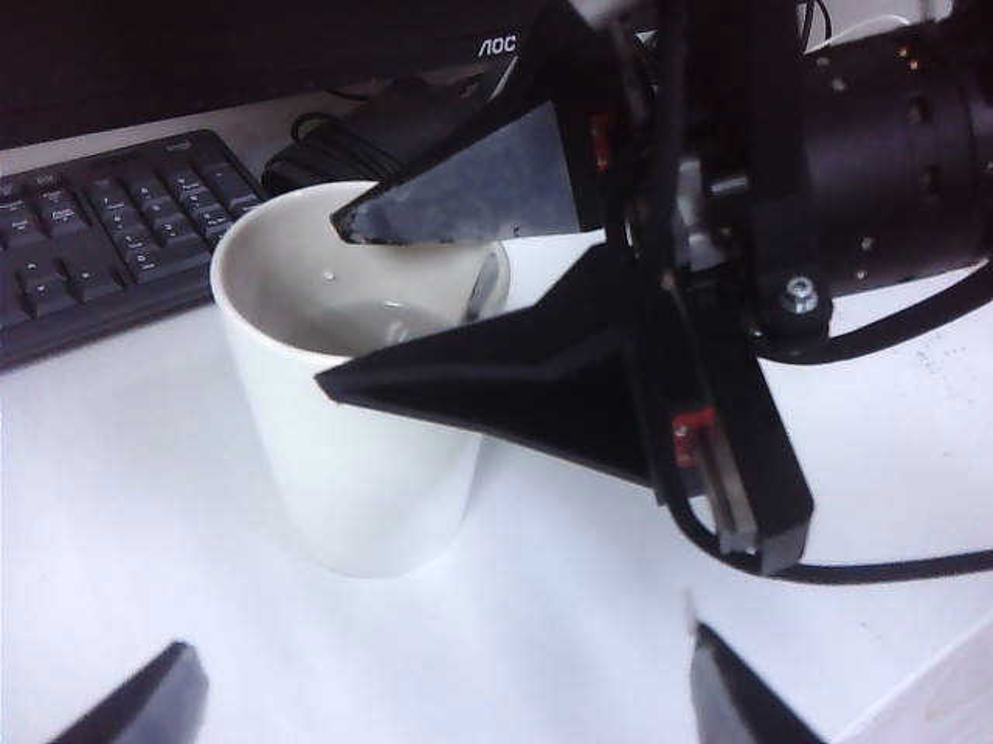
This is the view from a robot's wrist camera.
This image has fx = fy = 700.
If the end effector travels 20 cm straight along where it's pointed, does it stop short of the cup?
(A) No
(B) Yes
(A) No
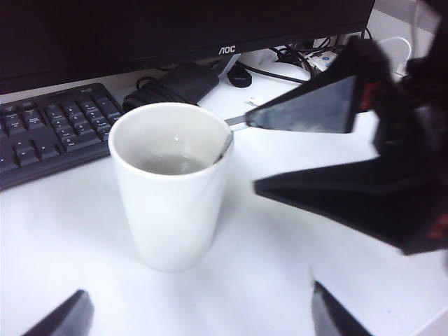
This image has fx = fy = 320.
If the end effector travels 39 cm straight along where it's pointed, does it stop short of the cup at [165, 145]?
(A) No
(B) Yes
(A) No
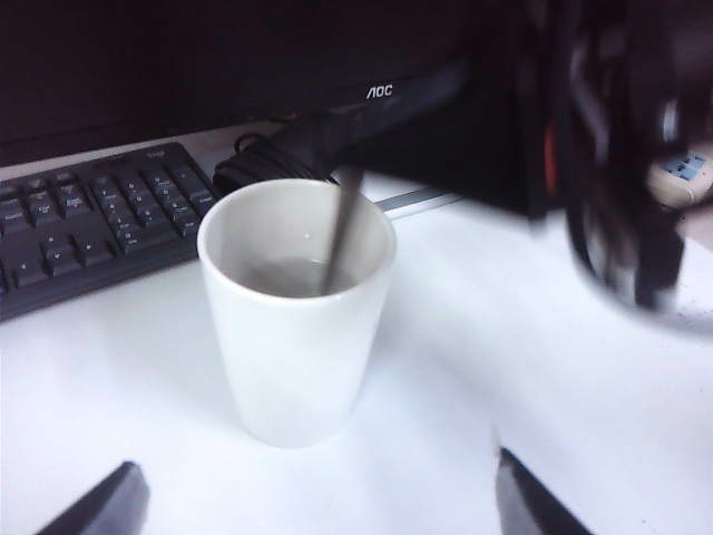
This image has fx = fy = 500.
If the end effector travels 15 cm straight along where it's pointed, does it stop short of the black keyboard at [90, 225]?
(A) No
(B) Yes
(B) Yes
